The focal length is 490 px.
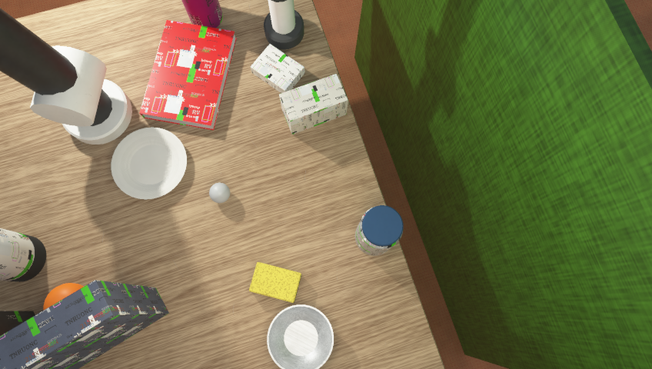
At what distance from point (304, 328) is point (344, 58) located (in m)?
1.110

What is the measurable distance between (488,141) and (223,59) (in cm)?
55.3

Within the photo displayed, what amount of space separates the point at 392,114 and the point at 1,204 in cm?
102.1

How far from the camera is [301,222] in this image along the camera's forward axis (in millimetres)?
954

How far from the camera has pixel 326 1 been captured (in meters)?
1.798

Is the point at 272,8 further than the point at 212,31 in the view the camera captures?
No

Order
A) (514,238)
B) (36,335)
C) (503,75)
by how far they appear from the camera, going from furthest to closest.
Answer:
(514,238), (503,75), (36,335)

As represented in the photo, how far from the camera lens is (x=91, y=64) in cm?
86.2

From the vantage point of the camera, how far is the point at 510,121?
0.797 metres

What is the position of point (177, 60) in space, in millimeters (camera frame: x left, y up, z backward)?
(307, 256, -1005)

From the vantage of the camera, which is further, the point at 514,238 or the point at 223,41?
the point at 223,41

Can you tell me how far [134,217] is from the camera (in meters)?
0.951

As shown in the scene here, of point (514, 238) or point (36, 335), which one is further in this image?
point (514, 238)

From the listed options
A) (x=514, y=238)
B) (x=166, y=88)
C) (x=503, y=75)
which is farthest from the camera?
(x=166, y=88)

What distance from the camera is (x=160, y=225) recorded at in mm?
948

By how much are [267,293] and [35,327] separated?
0.371 m

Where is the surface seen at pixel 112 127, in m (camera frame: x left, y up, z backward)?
(0.419, 0.111, -0.958)

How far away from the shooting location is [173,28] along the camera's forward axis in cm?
102.3

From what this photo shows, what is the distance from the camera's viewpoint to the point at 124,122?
97.3cm

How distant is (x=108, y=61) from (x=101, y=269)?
0.437 metres

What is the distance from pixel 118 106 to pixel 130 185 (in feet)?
0.528

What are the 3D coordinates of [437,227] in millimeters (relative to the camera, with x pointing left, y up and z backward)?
(-314, -121, -1379)

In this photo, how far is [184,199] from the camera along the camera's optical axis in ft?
3.154
